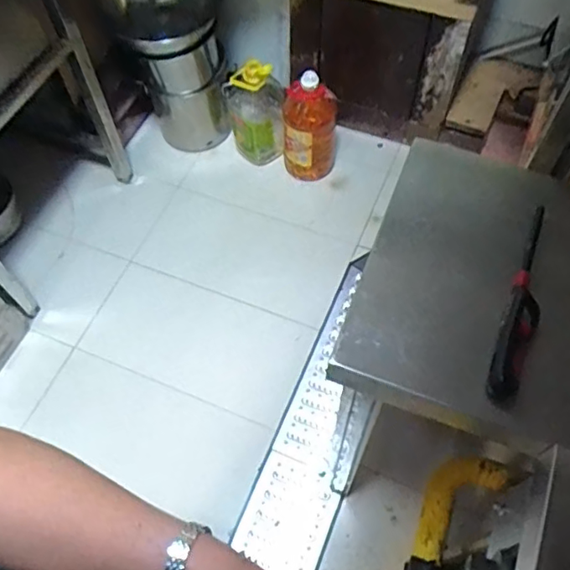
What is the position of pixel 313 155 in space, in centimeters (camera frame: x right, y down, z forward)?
(8.1, -37.4, 165.6)

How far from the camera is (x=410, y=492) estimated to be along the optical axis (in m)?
1.31

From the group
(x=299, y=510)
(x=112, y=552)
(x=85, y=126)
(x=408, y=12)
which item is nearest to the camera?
(x=112, y=552)

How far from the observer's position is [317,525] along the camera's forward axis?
4.232 feet

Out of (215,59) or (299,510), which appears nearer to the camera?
(299,510)

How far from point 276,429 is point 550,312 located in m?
0.82

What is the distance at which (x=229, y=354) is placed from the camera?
1.50 meters

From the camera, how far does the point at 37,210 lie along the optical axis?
1.79m

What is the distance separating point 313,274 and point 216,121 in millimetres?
582

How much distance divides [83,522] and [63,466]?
1.48 inches

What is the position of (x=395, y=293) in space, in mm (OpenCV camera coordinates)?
(134, 11, 700)

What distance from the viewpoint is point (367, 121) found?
5.899ft

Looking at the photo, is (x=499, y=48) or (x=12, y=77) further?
(x=499, y=48)

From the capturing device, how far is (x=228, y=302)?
5.177 ft

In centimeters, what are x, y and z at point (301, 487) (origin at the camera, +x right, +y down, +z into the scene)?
(3.8, 46.9, 132.9)

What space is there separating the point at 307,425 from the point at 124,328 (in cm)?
55.0

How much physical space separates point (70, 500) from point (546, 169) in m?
0.78

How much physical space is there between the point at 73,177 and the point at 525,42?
1.47 meters

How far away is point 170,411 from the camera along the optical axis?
1.41 m

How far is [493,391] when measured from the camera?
0.63m

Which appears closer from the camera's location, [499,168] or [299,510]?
[499,168]

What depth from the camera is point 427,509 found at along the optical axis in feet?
3.70

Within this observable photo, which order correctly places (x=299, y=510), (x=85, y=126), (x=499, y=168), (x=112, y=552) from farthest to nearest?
(x=85, y=126) → (x=299, y=510) → (x=499, y=168) → (x=112, y=552)
